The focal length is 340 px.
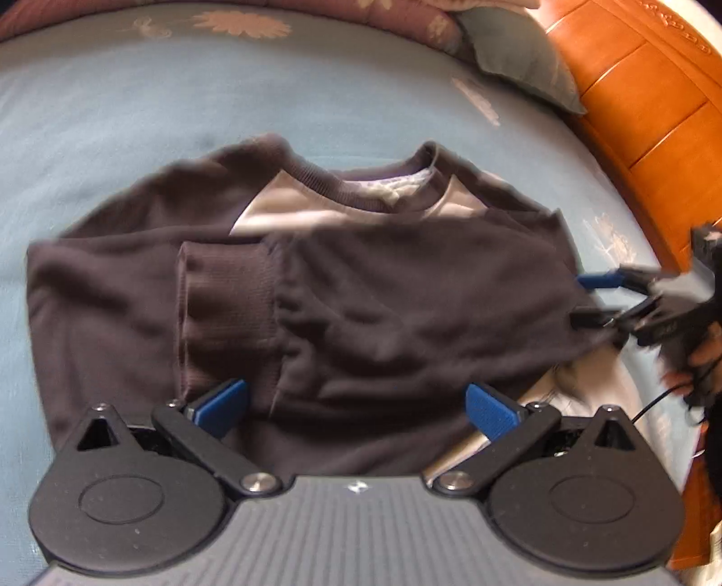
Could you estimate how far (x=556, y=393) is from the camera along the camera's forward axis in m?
0.24

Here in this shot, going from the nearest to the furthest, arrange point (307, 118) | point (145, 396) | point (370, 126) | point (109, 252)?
point (145, 396) → point (109, 252) → point (307, 118) → point (370, 126)

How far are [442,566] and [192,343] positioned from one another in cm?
14.0

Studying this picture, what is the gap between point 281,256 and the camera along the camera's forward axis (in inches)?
7.47

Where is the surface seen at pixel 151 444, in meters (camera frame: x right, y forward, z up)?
(-0.062, 0.080, -0.041)

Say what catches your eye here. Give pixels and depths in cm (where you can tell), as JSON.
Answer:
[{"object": "ribbed cuff", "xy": [225, 310], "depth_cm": 15.6}, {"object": "dark brown sweatshirt", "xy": [361, 288], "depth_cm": 20.5}, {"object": "blue flowered bed sheet", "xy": [135, 112], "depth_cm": 22.4}, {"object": "orange wooden headboard", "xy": [640, 112]}, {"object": "grey-green pillow", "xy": [518, 62], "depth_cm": 60.3}]

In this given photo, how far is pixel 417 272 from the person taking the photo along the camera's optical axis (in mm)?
236

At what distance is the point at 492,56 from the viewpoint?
57.9 cm

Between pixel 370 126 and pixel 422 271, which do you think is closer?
pixel 422 271

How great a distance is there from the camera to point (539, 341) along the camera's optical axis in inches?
9.67

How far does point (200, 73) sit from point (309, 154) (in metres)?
0.20

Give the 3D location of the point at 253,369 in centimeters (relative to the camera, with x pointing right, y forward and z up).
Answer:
(-4.9, 15.2, -3.0)

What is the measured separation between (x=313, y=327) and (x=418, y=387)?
66 mm

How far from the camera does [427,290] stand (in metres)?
0.23

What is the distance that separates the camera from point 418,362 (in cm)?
18.4

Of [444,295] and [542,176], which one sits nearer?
[444,295]

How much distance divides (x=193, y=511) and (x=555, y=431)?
92mm

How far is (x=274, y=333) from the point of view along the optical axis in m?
0.16
